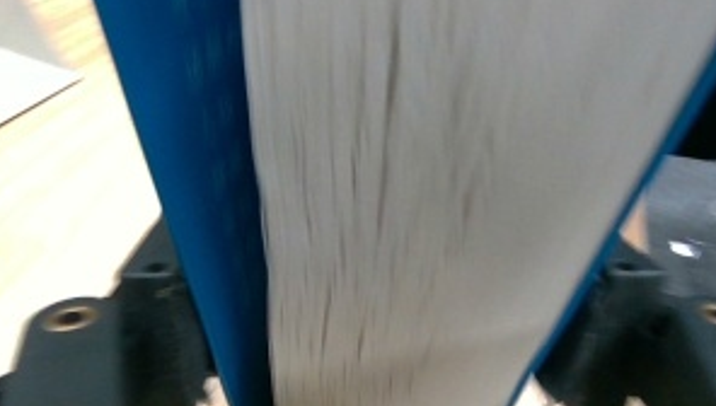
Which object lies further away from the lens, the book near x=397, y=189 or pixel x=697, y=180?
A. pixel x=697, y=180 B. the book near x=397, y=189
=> A
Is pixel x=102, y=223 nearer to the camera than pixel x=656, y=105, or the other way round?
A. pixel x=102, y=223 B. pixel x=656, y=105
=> B
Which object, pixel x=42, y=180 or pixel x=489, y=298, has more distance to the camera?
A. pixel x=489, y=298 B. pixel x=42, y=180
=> B
